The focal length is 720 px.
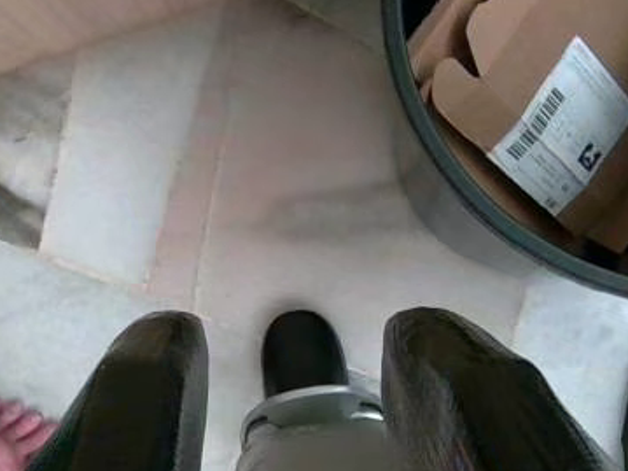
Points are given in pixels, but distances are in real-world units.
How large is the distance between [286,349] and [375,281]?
0.101m

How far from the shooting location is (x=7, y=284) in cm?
62.9

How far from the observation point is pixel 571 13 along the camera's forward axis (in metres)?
0.451

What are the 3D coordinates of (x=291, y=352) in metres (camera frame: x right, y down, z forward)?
(-0.019, 0.097, 0.579)

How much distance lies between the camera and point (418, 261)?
0.624m

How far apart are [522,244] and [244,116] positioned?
366 millimetres

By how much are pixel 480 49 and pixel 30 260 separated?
0.428 m

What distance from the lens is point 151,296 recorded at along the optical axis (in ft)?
2.053

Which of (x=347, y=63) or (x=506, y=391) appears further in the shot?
(x=347, y=63)

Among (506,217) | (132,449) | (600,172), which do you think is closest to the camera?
(132,449)

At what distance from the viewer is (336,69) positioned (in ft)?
2.108

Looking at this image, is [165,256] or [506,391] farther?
[165,256]

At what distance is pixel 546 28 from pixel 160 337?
1.369ft

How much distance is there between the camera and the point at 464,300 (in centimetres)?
61.9

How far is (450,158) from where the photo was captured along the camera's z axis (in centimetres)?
32.7

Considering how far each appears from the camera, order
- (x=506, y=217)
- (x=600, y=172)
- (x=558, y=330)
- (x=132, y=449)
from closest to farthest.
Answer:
(x=132, y=449) → (x=506, y=217) → (x=600, y=172) → (x=558, y=330)

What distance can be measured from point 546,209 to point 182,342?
487 millimetres

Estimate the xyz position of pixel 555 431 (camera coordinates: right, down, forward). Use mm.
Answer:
(22, 18, 67)

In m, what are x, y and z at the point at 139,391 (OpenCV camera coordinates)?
(-0.017, 0.016, 0.069)

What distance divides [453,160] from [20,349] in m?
0.462

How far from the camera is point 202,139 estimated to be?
2.098 ft

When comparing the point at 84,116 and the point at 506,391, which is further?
the point at 84,116

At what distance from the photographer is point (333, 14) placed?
2.120 ft
